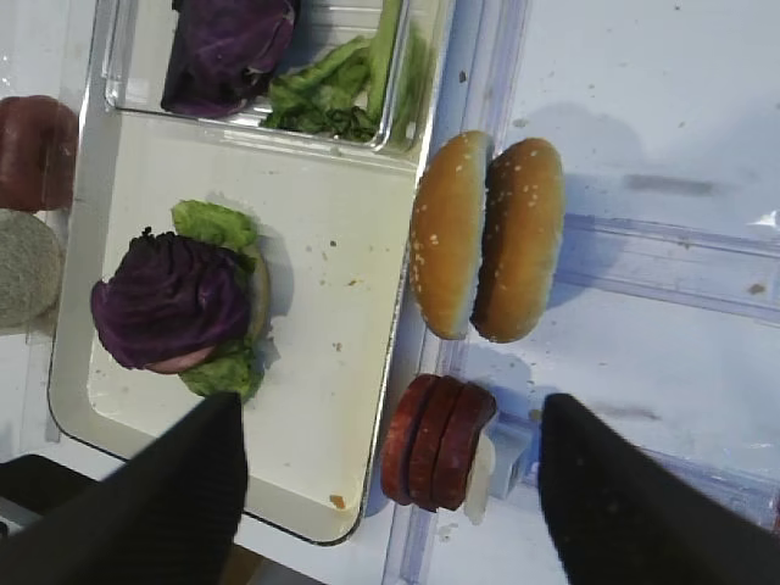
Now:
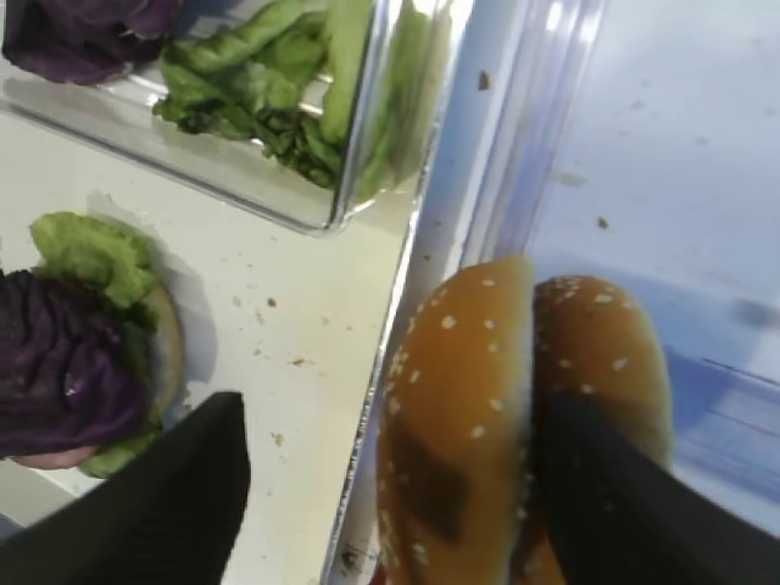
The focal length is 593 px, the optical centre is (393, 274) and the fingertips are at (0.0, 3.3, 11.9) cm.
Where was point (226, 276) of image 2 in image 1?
[301, 231]
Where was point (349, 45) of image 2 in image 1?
[382, 59]
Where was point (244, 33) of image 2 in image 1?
[320, 65]
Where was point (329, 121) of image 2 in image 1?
[372, 105]
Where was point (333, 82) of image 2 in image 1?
[373, 84]
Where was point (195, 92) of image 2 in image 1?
[290, 101]
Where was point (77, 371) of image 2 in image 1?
[206, 283]
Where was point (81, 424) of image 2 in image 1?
[204, 327]
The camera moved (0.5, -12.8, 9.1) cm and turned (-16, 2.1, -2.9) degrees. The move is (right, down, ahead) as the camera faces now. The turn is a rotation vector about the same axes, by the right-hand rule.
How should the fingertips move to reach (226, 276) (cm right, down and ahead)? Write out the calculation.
In image 1: (301, 231)
Lens distortion: small
With the camera's turn undone = (301, 231) rotated by (16, -2.1, 2.9) degrees = (279, 50)
Disparity in y = 50 − 276 = -226 px
Pixels from centre = 50 − 274 = -224 px
Depth = (focal length × move down − pixels from centre × move ahead) ÷ disparity = (593 × (-12.8) − (-224) × 9.1) ÷ (-226) = (-7590.4 − (-2038.4)) ÷ (-226) = -5552 ÷ (-226) = 24.6 cm
Right of the camera = (x − centre x) × depth ÷ focal length = (226 − 393) × 24.6 ÷ 593 = -6.9 cm
Down from the camera = (y − centre y) × depth ÷ focal length = (276 − 274) × 24.6 ÷ 593 = 0.1 cm
From the fingertips = (right, down, depth) − fingertips = (-6.9, 0.1, 24.6) − (0.0, 3.3, 11.9) = (-6.9, -3.2, 12.7) cm
If I closed now, would that point be between the fingertips? no
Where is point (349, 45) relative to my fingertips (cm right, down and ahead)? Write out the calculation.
In image 1: (382, 59)
Lens distortion: small
With the camera's turn undone = (382, 59) rotated by (16, -2.1, 2.9) degrees = (374, -157)
Disparity in y = -157 − 45 = -202 px
Pixels from centre = -157 − 274 = -431 px
Depth = (focal length × move down − pixels from centre × move ahead) ÷ disparity = (593 × (-12.8) − (-431) × 9.1) ÷ (-202) = (-7590.4 − (-3922.1)) ÷ (-202) = -3668.3 ÷ (-202) = 18.2 cm
Right of the camera = (x − centre x) × depth ÷ focal length = (349 − 393) × 18.2 ÷ 593 = -1.4 cm
Down from the camera = (y − centre y) × depth ÷ focal length = (45 − 274) × 18.2 ÷ 593 = -7.0 cm
From the fingertips = (right, down, depth) − fingertips = (-1.4, -7.0, 18.2) − (0.0, 3.3, 11.9) = (-1.4, -10.3, 6.3) cm
If I closed now, would that point be between the fingertips? no
